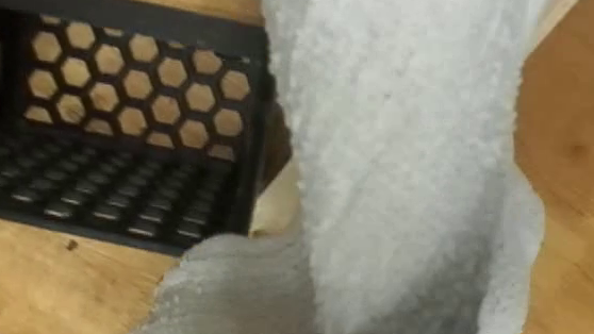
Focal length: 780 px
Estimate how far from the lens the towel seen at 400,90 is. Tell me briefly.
About 0.129 m from the camera.

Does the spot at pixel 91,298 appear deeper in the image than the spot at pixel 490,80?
Yes

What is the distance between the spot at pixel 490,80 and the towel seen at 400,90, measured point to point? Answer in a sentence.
They're about 0.015 m apart.

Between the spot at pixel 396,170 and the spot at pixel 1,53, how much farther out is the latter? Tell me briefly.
Approximately 0.238 m.

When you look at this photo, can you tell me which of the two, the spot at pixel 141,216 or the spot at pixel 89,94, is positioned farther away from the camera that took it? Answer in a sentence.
It's the spot at pixel 89,94.

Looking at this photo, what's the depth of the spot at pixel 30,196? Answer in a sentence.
It's 0.292 m away.

